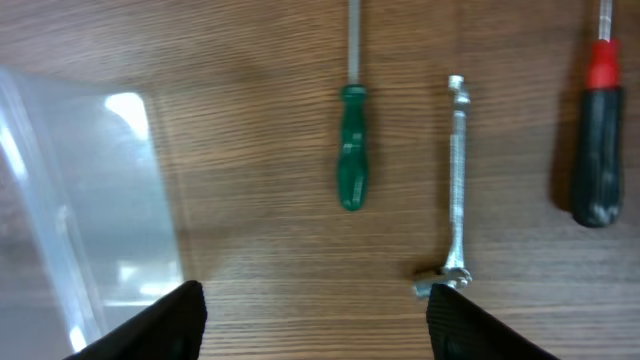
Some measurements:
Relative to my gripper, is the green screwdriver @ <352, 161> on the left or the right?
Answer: Right
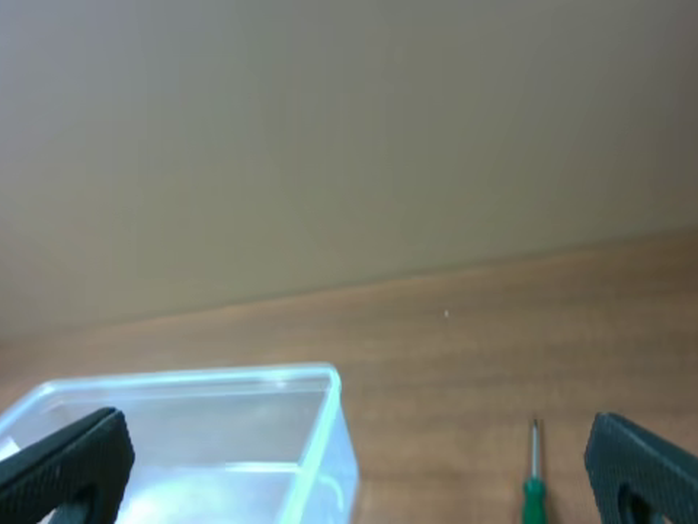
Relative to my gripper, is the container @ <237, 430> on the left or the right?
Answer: Left
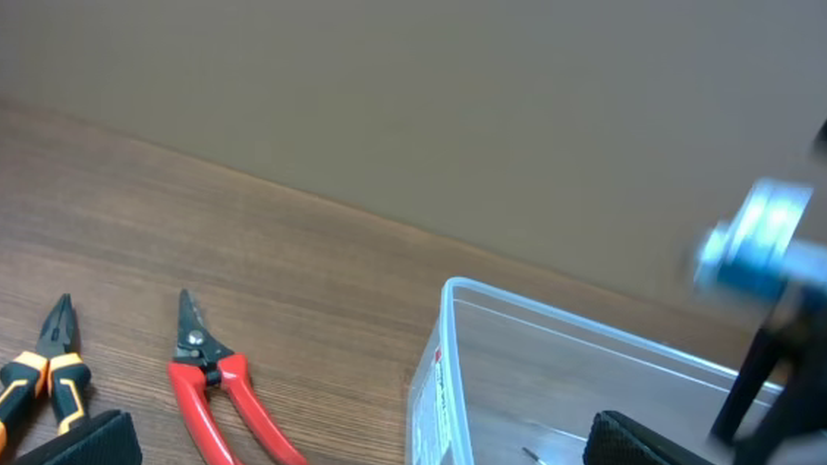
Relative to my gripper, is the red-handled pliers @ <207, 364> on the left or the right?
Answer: Left
